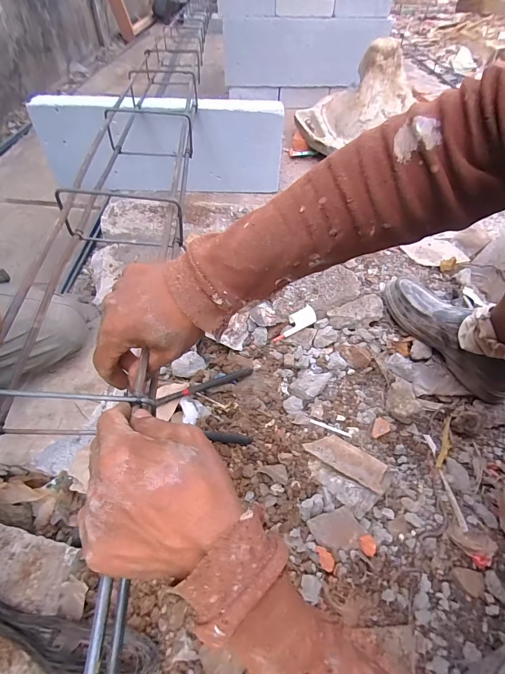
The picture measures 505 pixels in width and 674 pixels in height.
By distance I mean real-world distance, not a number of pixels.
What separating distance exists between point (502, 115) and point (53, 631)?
23.45 inches

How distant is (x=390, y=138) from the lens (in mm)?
224

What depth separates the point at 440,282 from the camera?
767mm

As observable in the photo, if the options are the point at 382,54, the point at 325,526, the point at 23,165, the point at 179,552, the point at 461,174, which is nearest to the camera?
the point at 179,552

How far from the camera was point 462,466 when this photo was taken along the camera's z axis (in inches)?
19.25

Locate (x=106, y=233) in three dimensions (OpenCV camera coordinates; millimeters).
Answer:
(-365, -257, 850)

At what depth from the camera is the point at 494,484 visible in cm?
48.0

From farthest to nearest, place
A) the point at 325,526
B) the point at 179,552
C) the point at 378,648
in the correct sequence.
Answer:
the point at 325,526
the point at 378,648
the point at 179,552

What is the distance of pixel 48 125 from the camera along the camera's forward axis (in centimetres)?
82.2

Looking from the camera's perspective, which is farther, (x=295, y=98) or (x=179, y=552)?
(x=295, y=98)

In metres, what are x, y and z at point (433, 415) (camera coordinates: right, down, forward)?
(0.288, 0.124, 0.541)

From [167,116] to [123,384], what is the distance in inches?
29.69

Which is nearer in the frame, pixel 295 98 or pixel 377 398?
pixel 377 398

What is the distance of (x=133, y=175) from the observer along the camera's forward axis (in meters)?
0.928

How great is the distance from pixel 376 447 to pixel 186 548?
0.376 meters

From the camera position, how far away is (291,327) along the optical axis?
0.624m

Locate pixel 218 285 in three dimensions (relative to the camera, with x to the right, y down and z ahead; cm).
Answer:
(-2.5, -3.9, 25.4)

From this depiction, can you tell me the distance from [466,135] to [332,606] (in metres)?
0.441

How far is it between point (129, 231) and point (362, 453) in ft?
2.413

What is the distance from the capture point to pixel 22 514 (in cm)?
49.8

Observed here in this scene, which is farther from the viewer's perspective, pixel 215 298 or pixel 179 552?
pixel 215 298

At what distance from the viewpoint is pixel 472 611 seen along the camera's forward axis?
0.365m

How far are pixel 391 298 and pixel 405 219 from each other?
1.414 ft
